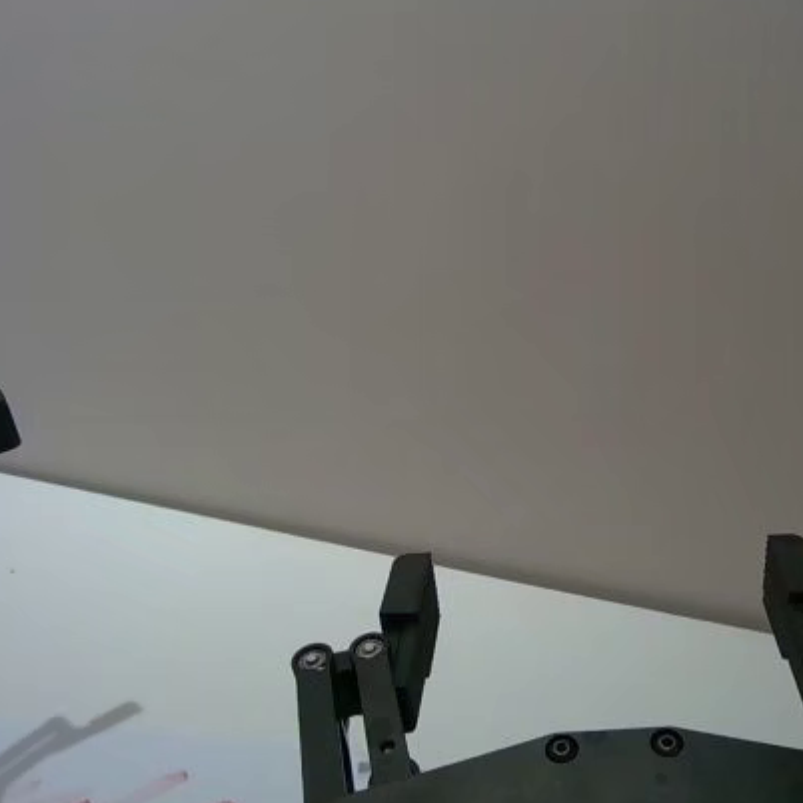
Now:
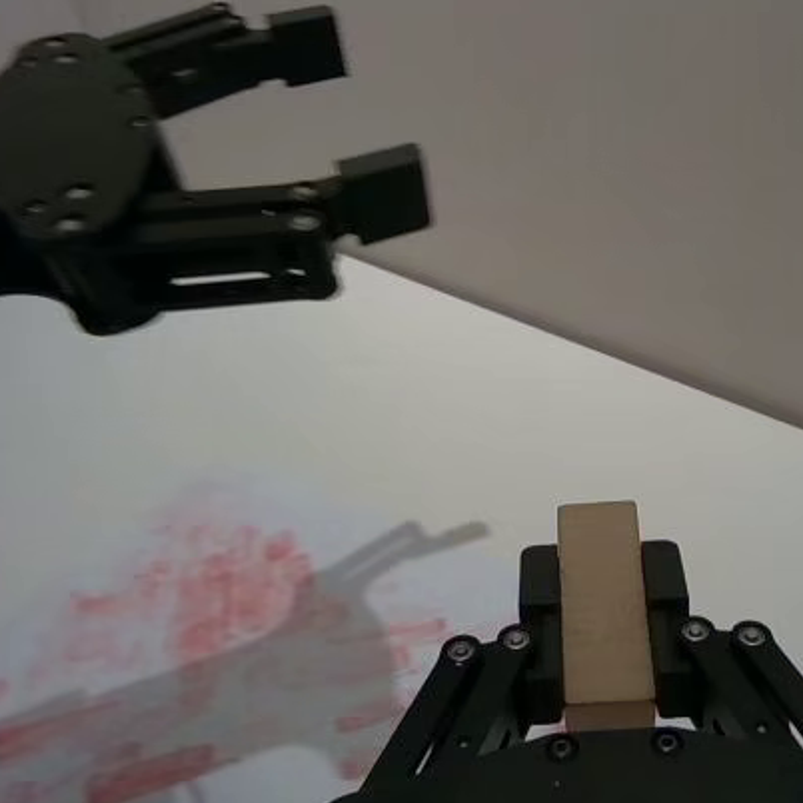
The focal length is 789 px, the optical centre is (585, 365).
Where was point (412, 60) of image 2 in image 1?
[46, 287]
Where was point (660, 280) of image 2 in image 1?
[300, 455]
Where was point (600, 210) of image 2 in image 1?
[240, 402]
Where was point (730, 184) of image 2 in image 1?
[343, 369]
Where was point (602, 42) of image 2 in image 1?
[222, 265]
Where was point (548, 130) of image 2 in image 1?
[184, 339]
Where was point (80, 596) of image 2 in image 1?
out of view
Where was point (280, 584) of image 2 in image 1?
out of view
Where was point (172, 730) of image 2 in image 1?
out of view
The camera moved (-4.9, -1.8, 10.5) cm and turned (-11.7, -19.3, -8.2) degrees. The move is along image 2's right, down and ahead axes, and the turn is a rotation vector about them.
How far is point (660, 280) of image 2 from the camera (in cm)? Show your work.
Match in image 1: (300, 455)
Lens distortion: small
With the camera's turn undone = (300, 455) rotated by (11.7, 19.3, 8.2) degrees = (579, 271)
Parallax in x = 579 - 660 = -81 px
Pixels from centre = 579 - 585 = -6 px
Depth = (focal length * move right - pixels from centre * move ahead) / parallax = (789 * (-4.9) - (-6) * 10.5) / (-81) = (-3866.1 - (-63)) / (-81) = -3803.1 / (-81) = 47.0 cm
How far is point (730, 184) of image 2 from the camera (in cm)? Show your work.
Match in image 1: (343, 369)
Lens distortion: small
With the camera's turn undone = (343, 369) rotated by (11.7, 19.3, 8.2) degrees = (627, 193)
Parallax in x = 627 - 730 = -103 px
Pixels from centre = 627 - 585 = 42 px
Depth = (focal length * move right - pixels from centre * move ahead) / parallax = (789 * (-4.9) - 42 * 10.5) / (-103) = (-3866.1 - 441) / (-103) = -4307.1 / (-103) = 41.8 cm
